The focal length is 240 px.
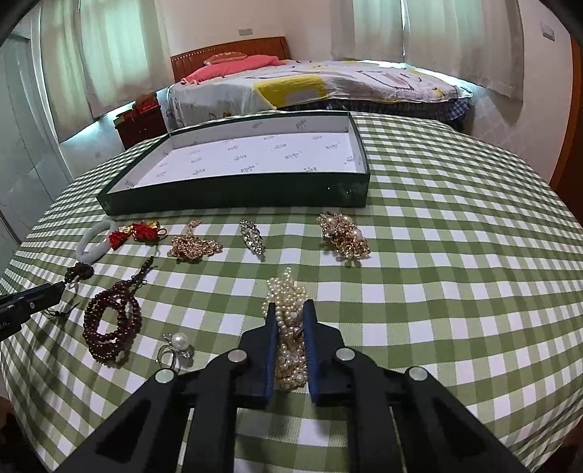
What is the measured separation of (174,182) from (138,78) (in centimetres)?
244.3

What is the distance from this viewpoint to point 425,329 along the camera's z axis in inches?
4.59

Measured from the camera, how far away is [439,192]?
0.216 m

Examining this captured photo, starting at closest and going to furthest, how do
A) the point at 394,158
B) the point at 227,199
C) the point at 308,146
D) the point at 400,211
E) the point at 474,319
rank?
the point at 474,319 → the point at 400,211 → the point at 227,199 → the point at 394,158 → the point at 308,146

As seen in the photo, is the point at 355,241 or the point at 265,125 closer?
the point at 355,241

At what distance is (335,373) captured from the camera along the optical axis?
68mm

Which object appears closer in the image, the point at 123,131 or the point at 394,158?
the point at 394,158

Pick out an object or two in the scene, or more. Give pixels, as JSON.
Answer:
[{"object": "pearl necklace", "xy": [288, 292]}]

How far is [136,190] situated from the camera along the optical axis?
0.714 ft

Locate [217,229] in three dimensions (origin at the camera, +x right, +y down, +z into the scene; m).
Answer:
(-0.066, -0.007, 0.203)

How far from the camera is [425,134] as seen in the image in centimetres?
34.8

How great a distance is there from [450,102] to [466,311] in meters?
1.389

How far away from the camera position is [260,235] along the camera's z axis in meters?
0.191

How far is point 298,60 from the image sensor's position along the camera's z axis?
2213mm

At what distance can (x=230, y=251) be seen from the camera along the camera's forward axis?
181 millimetres

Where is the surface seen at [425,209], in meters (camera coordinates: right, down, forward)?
(0.126, -0.027, 0.196)

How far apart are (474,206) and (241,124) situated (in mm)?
357

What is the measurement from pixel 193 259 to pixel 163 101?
8.121 ft
